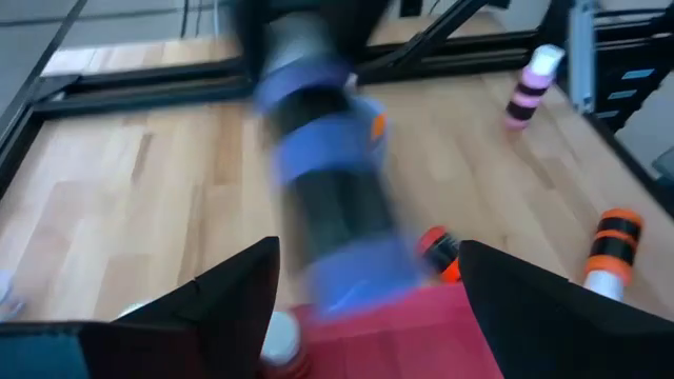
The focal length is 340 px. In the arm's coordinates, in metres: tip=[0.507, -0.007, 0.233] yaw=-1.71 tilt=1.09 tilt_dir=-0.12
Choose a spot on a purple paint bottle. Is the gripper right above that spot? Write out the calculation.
Purple paint bottle: at (537, 79)
Spot straight below the gripper: (371, 252)
Gap right in the image ≈ 0.210 m
Gap up in the image ≈ 0.296 m
Image right, in the arm's axes = (cos(yaw), sin(yaw)) = (cos(-1.71), sin(-1.71)) = (-0.139, -0.990)
Image up, in the arm's axes = (-sin(yaw), cos(yaw)) = (0.990, -0.139)
Move = gap right × image right + gap up × image up = 0.210 × (-0.139, -0.990) + 0.296 × (0.990, -0.139) = (0.264, -0.249) m
Target = tip + move = (0.507, -0.007) + (0.264, -0.249) = (0.771, -0.256) m
Distance to move = √(0.264² + (-0.249)²) = 0.363 m
Lined up (within 0.02 m)? 0.363 ≥ 0.02, so no
